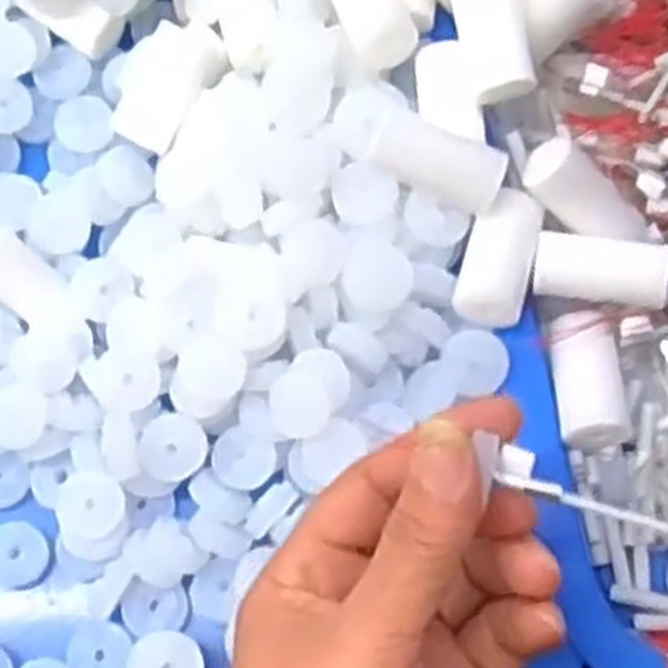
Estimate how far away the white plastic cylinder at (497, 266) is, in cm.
34.0
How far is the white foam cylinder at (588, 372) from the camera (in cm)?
34.8
